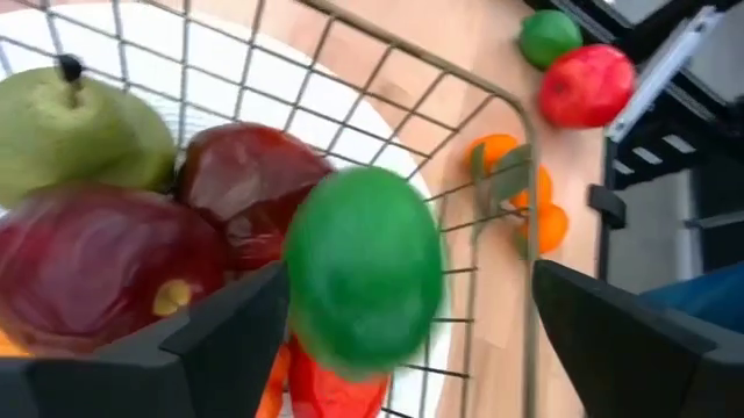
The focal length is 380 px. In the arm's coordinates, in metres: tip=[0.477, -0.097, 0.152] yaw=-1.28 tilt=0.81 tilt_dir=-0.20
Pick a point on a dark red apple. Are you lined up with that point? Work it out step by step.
Dark red apple: pixel (251, 170)
Where the gripper would land if lowered vertically: (387, 284)
Offset right in the picture ~ -0.040 m
Offset up in the picture ~ 0.060 m
Picture right, in the arm's axes = (cos(yaw), sin(yaw)) = (cos(-1.28), sin(-1.28)) = (0.287, -0.958)
Picture up, in the arm's axes = (-sin(yaw), cos(yaw)) = (0.958, 0.287)
Move = offset right * picture right + offset up * picture up = -0.040 * (0.287, -0.958) + 0.060 * (0.958, 0.287) = (0.046, 0.056) m
Target = tip + move = (0.477, -0.097) + (0.046, 0.056) = (0.523, -0.041) m
Distance to move = sqrt(0.046**2 + 0.056**2) = 0.072 m
Lined up (within 0.02 m)? 0.072 >= 0.02, so no
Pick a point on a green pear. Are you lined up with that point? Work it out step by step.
Green pear: pixel (84, 132)
Where the gripper would land if lowered vertically: (387, 284)
Offset right in the picture ~ -0.102 m
Offset up in the picture ~ 0.057 m
Picture right, in the arm's axes = (cos(yaw), sin(yaw)) = (cos(-1.28), sin(-1.28)) = (0.287, -0.958)
Picture up, in the arm's axes = (-sin(yaw), cos(yaw)) = (0.958, 0.287)
Move = offset right * picture right + offset up * picture up = -0.102 * (0.287, -0.958) + 0.057 * (0.958, 0.287) = (0.025, 0.114) m
Target = tip + move = (0.477, -0.097) + (0.025, 0.114) = (0.502, 0.017) m
Distance to move = sqrt(0.025**2 + 0.114**2) = 0.117 m
Lined up (within 0.02 m)? 0.117 >= 0.02, so no
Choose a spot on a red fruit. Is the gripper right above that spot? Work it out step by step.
Red fruit: pixel (587, 86)
Where the gripper would land if lowered vertically: (387, 284)
Offset right in the picture ~ 0.239 m
Offset up in the picture ~ 0.203 m
Picture right, in the arm's axes = (cos(yaw), sin(yaw)) = (cos(-1.28), sin(-1.28)) = (0.287, -0.958)
Picture up, in the arm's axes = (-sin(yaw), cos(yaw)) = (0.958, 0.287)
Move = offset right * picture right + offset up * picture up = 0.239 * (0.287, -0.958) + 0.203 * (0.958, 0.287) = (0.263, -0.171) m
Target = tip + move = (0.477, -0.097) + (0.263, -0.171) = (0.740, -0.268) m
Distance to move = sqrt(0.263**2 + (-0.171)**2) = 0.314 m
Lined up (within 0.02 m)? 0.314 >= 0.02, so no
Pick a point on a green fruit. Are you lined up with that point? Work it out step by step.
Green fruit: pixel (551, 33)
Where the gripper would land if lowered vertically: (387, 284)
Offset right in the picture ~ 0.232 m
Offset up in the picture ~ 0.278 m
Picture right, in the arm's axes = (cos(yaw), sin(yaw)) = (cos(-1.28), sin(-1.28)) = (0.287, -0.958)
Picture up, in the arm's axes = (-sin(yaw), cos(yaw)) = (0.958, 0.287)
Move = offset right * picture right + offset up * picture up = 0.232 * (0.287, -0.958) + 0.278 * (0.958, 0.287) = (0.333, -0.142) m
Target = tip + move = (0.477, -0.097) + (0.333, -0.142) = (0.810, -0.239) m
Distance to move = sqrt(0.333**2 + (-0.142)**2) = 0.362 m
Lined up (within 0.02 m)? 0.362 >= 0.02, so no
